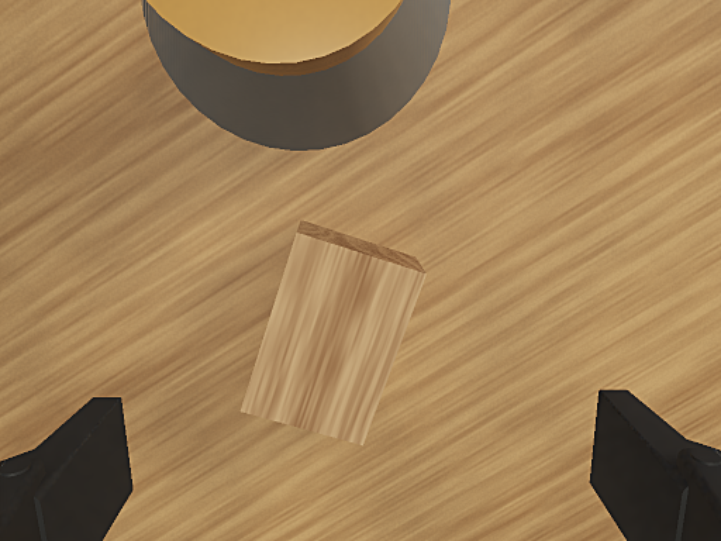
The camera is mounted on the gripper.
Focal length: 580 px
Estimate, in the real 3D scene, the distance from point (430, 505) to point (609, 248). [cm] Answer in JSON. -> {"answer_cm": 11.8}
Quick one: point (430, 505) nearer the lens than point (554, 38)? Answer in JSON. -> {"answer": false}
For the bottle at (292, 50) and point (609, 248), which is farther from the camera? Answer in JSON. -> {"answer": "point (609, 248)"}
Estimate depth: the block at (333, 333). [cm] Answer in JSON. -> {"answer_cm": 18.2}
